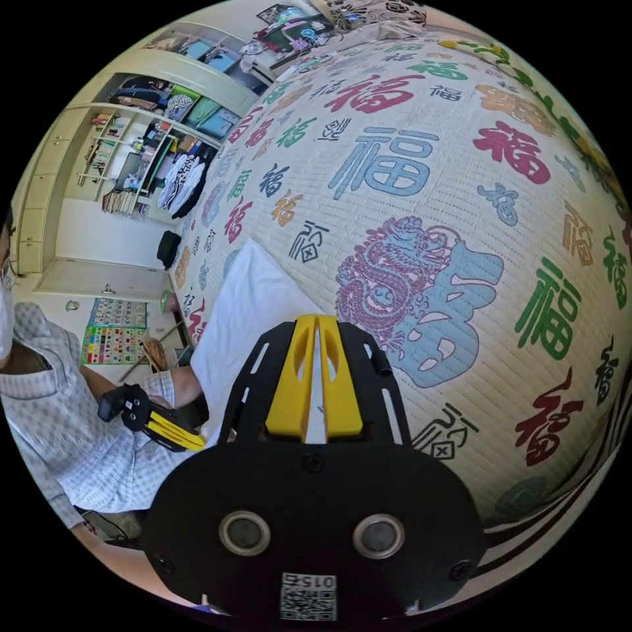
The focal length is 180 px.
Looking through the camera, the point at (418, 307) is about 0.17 meters away.
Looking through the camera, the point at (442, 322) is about 0.15 meters away.
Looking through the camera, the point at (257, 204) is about 0.32 meters away.
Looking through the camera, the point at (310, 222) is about 0.24 meters away.
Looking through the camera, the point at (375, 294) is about 0.19 meters away.
